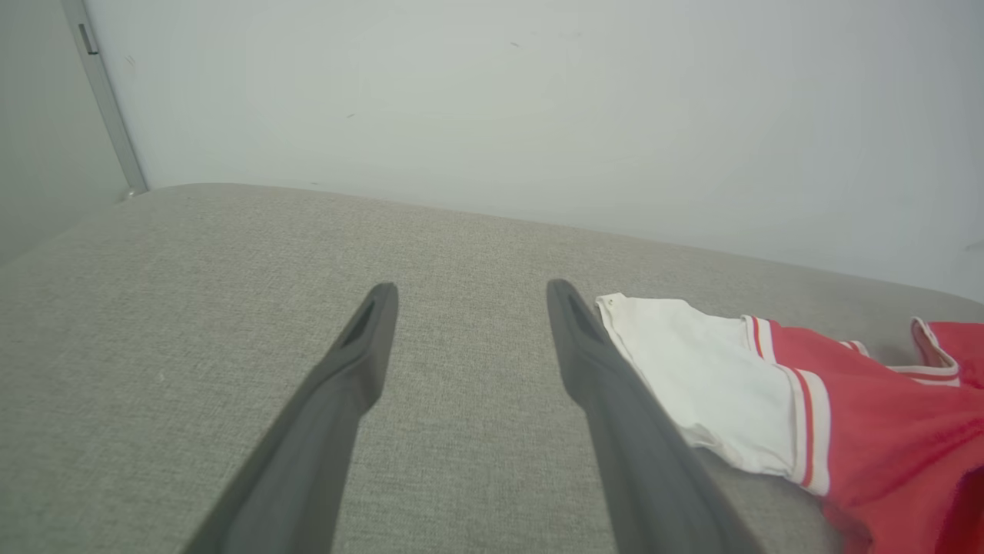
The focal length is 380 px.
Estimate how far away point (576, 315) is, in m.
0.090
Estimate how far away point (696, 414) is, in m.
0.211
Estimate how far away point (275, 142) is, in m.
0.548
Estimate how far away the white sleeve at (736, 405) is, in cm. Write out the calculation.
Actual size ~ 13.9 cm
Opposite edges: (642, 298), (792, 468)
Size in pixels = sqrt((792 - 642)**2 + (468 - 298)**2) = 227 px
Depth = focal length * actual size / size in pixels = 380 * 13.9 / 227 = 23.3 cm
